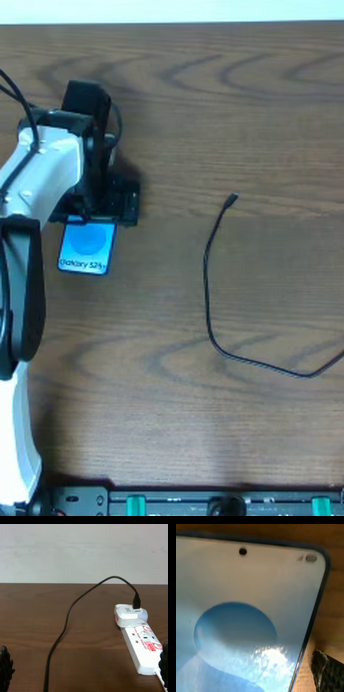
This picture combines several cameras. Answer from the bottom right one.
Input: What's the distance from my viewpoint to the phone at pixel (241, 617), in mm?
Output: 74 mm.
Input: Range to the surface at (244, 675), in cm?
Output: 8.8 cm or so.
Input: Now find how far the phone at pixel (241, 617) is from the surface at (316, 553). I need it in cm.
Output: It's about 4.4 cm.
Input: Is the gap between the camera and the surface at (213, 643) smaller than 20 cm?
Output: yes
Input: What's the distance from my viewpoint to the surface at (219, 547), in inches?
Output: Looks like 2.4 in.
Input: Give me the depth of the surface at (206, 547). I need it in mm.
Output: Close to 61 mm.
